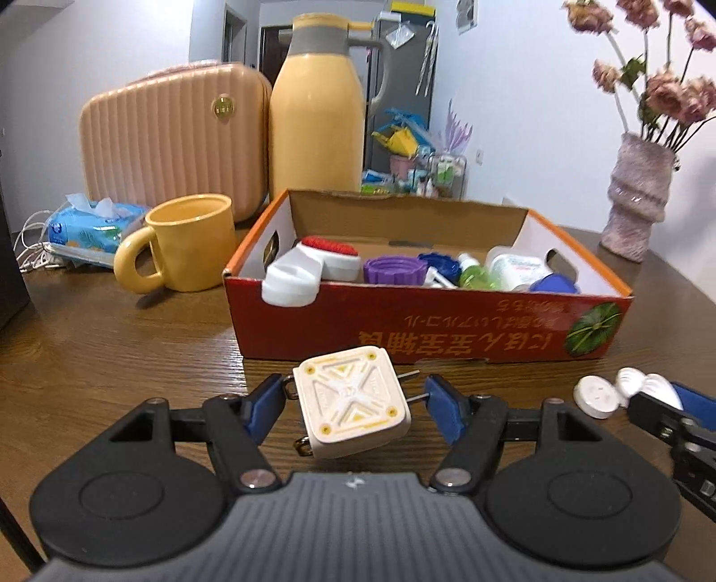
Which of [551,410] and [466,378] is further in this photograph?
[466,378]

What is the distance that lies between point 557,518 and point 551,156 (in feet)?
4.511

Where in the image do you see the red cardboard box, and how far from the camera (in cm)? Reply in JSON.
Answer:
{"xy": [425, 323], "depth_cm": 22.1}

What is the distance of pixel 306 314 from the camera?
0.709 ft

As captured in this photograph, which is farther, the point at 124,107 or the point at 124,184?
the point at 124,184

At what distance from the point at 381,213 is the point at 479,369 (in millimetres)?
242

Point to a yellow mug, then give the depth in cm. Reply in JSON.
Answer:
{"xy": [188, 244], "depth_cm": 28.9}

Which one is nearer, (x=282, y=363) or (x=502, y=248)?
(x=282, y=363)

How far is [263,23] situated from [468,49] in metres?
3.334

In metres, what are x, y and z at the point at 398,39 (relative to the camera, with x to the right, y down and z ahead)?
(0.362, -2.249, 2.243)

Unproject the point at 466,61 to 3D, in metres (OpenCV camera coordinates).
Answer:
(0.724, -1.576, 1.727)

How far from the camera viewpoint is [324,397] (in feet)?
0.415

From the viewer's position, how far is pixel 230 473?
0.060 m

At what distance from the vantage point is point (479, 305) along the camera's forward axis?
0.213 metres

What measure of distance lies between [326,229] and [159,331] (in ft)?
0.796

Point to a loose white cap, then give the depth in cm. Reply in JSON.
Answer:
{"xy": [595, 395], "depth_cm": 20.6}

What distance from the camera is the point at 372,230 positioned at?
42.5 cm

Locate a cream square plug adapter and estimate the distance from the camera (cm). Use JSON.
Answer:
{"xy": [351, 400], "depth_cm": 12.6}

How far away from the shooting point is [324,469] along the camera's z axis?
0.168m

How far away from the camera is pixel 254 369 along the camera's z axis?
0.774 feet

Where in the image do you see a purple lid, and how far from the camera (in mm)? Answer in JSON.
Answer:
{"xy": [394, 271], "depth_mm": 272}

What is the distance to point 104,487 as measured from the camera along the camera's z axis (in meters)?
0.044
